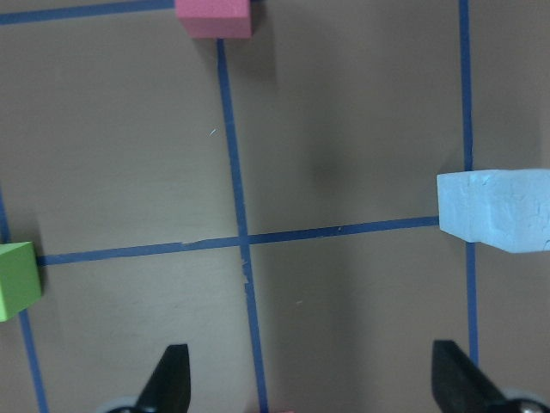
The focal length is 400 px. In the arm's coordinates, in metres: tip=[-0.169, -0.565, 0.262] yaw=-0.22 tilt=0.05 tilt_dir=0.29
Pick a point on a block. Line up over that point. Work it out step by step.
Block: at (20, 281)
Going straight down, the gripper lands at: (280, 241)
Error right in the picture ~ -0.247 m
Error up in the picture ~ -0.026 m
Picture right, in the arm's axes = (cos(yaw), sin(yaw)) = (cos(-0.22), sin(-0.22)) = (0.976, -0.218)
Picture up, in the arm's axes = (-sin(yaw), cos(yaw)) = (0.218, 0.976)
Move = error right * picture right + error up * picture up = -0.247 * (0.976, -0.218) + (-0.026) * (0.218, 0.976) = (-0.247, 0.028) m
Target = tip + move = (-0.169, -0.565) + (-0.247, 0.028) = (-0.416, -0.537) m
Length of the move = sqrt((-0.247)**2 + 0.028**2) = 0.249 m
Lined up already (within 0.02 m)? 0.249 >= 0.02, so no
